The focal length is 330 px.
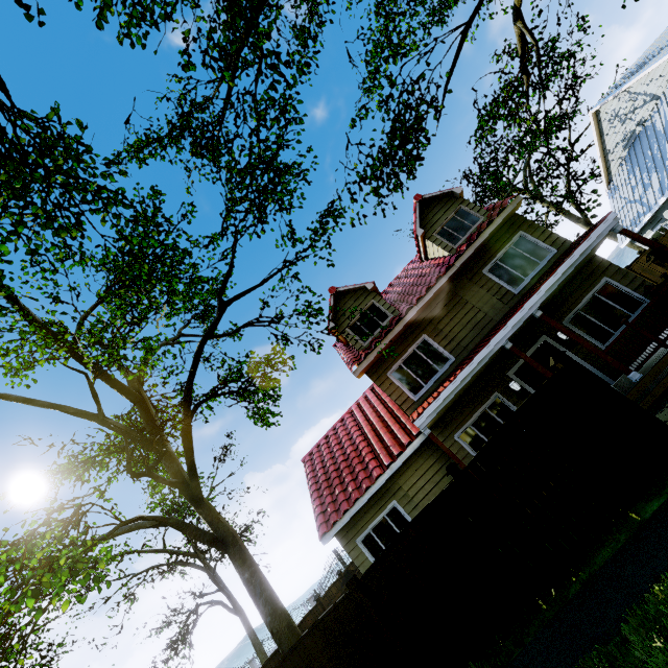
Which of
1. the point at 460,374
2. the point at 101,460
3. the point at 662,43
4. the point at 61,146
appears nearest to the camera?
the point at 61,146

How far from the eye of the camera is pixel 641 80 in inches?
694

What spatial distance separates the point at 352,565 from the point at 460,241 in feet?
56.8

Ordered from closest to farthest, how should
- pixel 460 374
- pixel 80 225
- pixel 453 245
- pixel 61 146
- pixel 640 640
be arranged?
1. pixel 640 640
2. pixel 61 146
3. pixel 80 225
4. pixel 460 374
5. pixel 453 245

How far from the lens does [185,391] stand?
35.0ft

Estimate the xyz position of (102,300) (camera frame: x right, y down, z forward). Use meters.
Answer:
(-8.14, -1.19, 11.76)

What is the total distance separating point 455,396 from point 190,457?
28.2 feet

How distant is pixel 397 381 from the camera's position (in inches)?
467

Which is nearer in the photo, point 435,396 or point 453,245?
point 435,396

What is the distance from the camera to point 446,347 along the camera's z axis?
11633mm

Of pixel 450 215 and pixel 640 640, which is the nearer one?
pixel 640 640

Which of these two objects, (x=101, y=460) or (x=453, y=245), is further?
(x=101, y=460)

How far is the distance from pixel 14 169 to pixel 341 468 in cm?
1276

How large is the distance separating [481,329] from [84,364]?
1356cm

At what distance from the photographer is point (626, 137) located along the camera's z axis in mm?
20312

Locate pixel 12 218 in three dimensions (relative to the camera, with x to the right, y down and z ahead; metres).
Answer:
(-7.92, -2.84, 8.21)

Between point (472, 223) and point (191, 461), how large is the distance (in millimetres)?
13038

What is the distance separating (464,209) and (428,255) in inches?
88.0

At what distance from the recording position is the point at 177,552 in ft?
76.5

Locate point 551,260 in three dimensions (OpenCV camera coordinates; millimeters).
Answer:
(7345, -2484, 11273)

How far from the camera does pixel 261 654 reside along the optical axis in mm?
21172

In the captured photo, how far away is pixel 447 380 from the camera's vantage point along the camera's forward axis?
10.2 meters

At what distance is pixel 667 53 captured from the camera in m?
16.0
